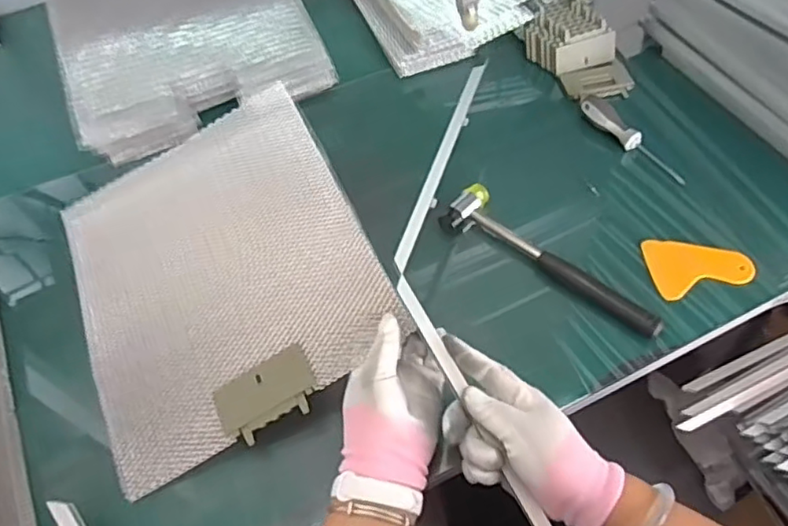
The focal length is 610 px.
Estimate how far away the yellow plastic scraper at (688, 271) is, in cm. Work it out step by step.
Opposite edges: (646, 267), (756, 267)
Physical size: about 11.3 cm
Apparent size = 756 - 646 = 110 px
Depth = focal length * physical size / apparent size = 610 * 11.3 / 110 = 62.7 cm
